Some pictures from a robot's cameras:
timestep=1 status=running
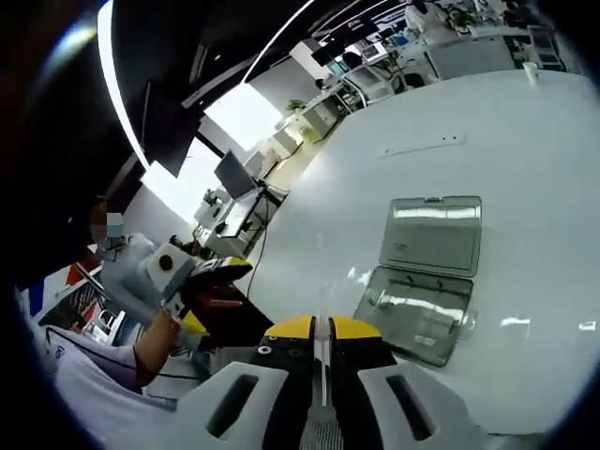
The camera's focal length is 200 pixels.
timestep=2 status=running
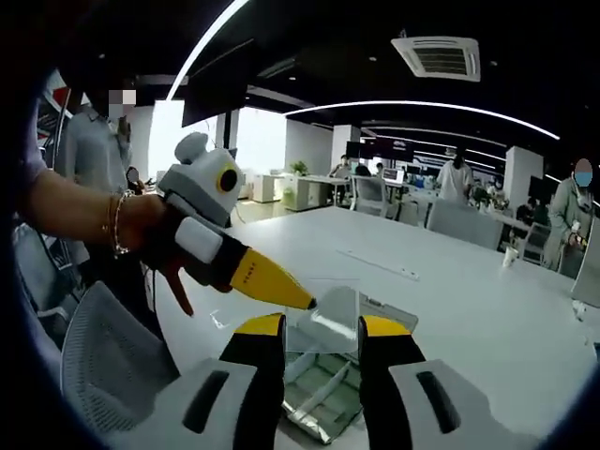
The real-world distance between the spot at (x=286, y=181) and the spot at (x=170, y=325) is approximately 430 centimetres.
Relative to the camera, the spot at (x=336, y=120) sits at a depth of 547 centimetres.
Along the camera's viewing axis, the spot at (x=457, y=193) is 186 centimetres out.
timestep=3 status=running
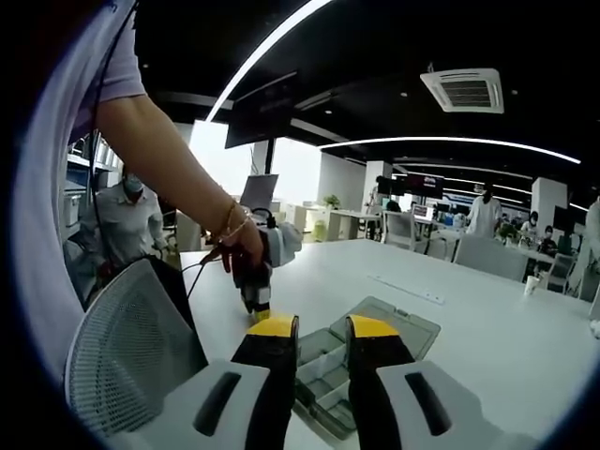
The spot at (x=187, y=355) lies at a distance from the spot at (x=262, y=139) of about 93 centimetres.
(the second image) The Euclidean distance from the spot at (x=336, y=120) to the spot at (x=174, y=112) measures 457 centimetres.
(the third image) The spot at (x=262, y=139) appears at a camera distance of 88 centimetres.
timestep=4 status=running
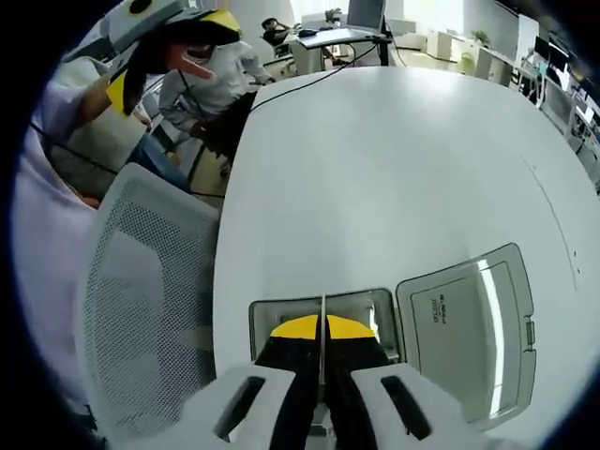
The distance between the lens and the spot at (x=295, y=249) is 22 centimetres.
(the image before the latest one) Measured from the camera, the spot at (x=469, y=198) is 455 centimetres away.
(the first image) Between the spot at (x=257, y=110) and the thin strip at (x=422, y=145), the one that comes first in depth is the thin strip at (x=422, y=145).
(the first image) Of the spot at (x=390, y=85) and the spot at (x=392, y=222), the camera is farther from the spot at (x=390, y=85).
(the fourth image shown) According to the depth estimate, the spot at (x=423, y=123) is 28 centimetres from the camera.
